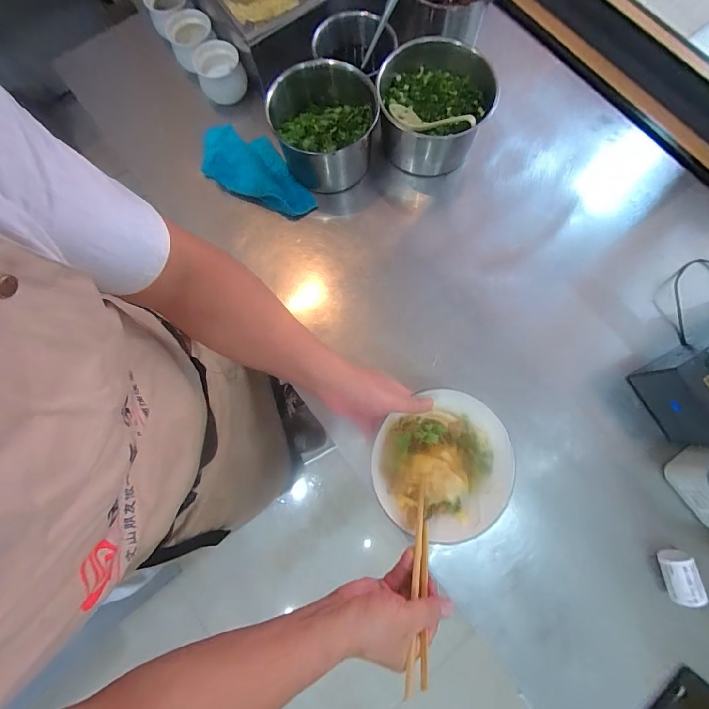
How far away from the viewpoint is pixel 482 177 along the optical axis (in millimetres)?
664

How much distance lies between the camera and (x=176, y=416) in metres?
0.41

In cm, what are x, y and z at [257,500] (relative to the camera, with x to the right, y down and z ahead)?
(-17.6, 26.5, 69.5)

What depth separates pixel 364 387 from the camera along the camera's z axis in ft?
1.54

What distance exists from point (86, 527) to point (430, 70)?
79.1 cm

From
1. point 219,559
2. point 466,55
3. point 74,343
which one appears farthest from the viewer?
point 219,559

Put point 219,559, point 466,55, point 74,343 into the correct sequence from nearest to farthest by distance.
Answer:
point 74,343 → point 466,55 → point 219,559

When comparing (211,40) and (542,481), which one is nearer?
(542,481)

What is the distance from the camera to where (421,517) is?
1.511ft

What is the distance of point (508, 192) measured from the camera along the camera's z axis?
2.191 feet

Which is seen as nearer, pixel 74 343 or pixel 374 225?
pixel 74 343

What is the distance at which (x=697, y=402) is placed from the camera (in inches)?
20.50

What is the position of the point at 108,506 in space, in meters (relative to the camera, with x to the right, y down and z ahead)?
(-0.173, 0.106, 0.269)

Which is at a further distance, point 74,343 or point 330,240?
point 330,240

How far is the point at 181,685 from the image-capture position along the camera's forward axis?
328mm

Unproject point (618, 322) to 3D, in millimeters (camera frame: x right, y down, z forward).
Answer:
(451, -56, 612)

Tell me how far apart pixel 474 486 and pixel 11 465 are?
48.4cm

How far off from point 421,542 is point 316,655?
0.16m

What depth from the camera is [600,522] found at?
566 millimetres

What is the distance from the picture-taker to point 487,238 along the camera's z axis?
64.0 centimetres

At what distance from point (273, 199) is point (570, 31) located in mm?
672

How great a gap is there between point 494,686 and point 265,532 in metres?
0.91

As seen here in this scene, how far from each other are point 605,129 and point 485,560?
0.80 meters
